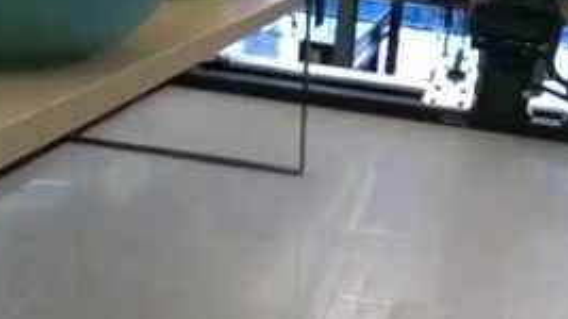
estimated depth of the surface at <135, 173>: 602 mm.
the surface at <141, 207> distance from viewpoint: 539 mm.
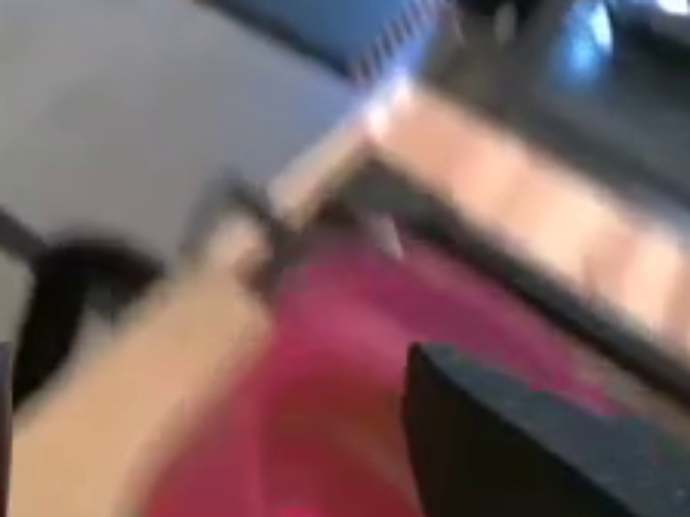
estimated depth of the surface at <623, 266>: 632 mm.
the surface at <497, 496> distance from viewpoint: 92 mm.
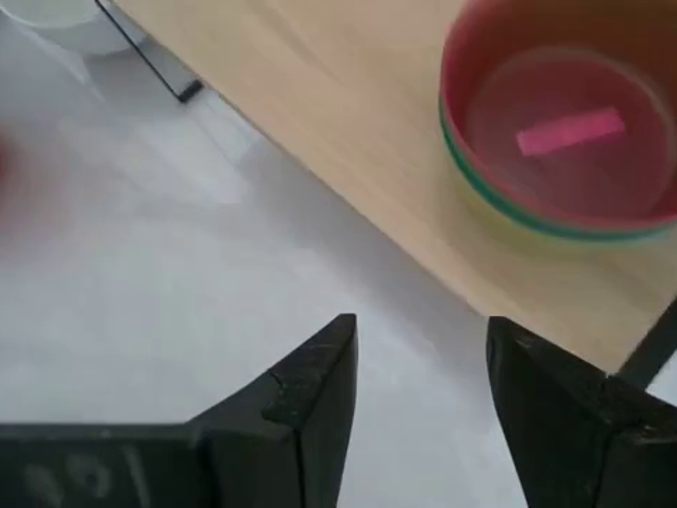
estimated depth of the surface at <106, 131>: 479 mm.
the surface at <38, 261> distance from viewpoint: 443 mm.
